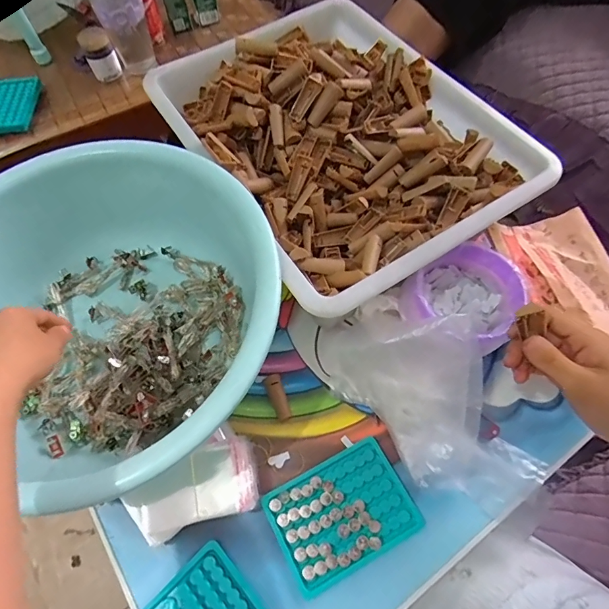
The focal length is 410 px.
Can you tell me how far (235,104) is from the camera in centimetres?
48.1

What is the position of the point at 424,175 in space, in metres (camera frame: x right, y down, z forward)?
(0.130, -0.140, 0.450)

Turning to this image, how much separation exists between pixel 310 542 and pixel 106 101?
29.57 inches

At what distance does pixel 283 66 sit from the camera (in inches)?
19.43

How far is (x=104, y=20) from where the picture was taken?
0.66m

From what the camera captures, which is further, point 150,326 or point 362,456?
point 150,326

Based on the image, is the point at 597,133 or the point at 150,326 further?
the point at 597,133

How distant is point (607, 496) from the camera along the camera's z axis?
0.49 meters

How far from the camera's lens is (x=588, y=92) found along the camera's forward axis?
2.510ft

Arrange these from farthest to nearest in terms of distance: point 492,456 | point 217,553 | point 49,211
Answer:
point 49,211, point 492,456, point 217,553

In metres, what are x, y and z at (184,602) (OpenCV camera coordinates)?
(-0.109, 0.270, 0.366)

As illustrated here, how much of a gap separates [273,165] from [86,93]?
0.45 m

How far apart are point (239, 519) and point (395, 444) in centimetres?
17.2

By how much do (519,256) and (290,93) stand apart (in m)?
0.33

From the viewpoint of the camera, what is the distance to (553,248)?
0.47 meters

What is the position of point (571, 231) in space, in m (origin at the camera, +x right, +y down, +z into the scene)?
(0.298, -0.082, 0.469)

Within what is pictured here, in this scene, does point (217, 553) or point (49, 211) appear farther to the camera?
point (49, 211)

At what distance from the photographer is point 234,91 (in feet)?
1.56

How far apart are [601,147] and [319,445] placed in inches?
29.11

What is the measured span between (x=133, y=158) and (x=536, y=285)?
0.47 meters

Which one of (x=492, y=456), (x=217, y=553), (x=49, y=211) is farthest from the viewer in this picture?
(x=49, y=211)

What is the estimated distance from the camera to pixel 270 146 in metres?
0.49

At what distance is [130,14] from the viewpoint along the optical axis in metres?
0.65
